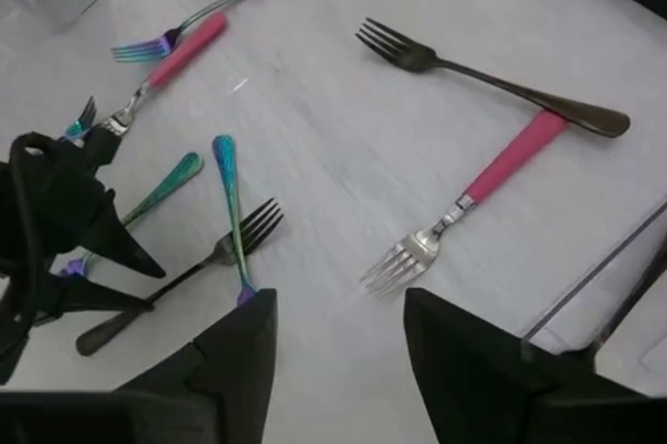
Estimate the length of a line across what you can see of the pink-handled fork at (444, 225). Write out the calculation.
True size ≈ 18.0 cm
Edge pixels: (372, 292), (561, 119)
Size in pixels = √((561 − 372)² + (292 − 119)²) = 256 px
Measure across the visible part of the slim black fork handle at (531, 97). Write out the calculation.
True size ≈ 14.0 cm
Edge pixels: (434, 65), (626, 129)
Size in pixels = √((626 − 434)² + (129 − 65)²) = 202 px
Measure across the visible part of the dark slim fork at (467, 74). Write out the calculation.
True size ≈ 21.2 cm
Edge pixels: (358, 33), (624, 133)
Size in pixels = √((624 − 358)² + (133 − 33)²) = 284 px
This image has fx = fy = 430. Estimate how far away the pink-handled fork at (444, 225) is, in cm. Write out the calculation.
Depth = focal length × true size / size in pixels = 430 × 18.0 / 256 = 30.2 cm
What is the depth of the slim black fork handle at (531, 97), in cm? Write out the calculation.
Depth = focal length × true size / size in pixels = 430 × 14.0 / 202 = 29.8 cm
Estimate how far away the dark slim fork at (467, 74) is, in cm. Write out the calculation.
Depth = focal length × true size / size in pixels = 430 × 21.2 / 284 = 32.1 cm
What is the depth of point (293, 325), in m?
0.316
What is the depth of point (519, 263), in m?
0.287
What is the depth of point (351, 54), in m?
0.366
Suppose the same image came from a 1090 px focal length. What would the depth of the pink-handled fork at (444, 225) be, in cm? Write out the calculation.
Depth = focal length × true size / size in pixels = 1090 × 18.0 / 256 = 76.6 cm
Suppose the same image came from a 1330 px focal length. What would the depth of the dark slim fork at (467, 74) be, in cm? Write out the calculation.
Depth = focal length × true size / size in pixels = 1330 × 21.2 / 284 = 99.3 cm
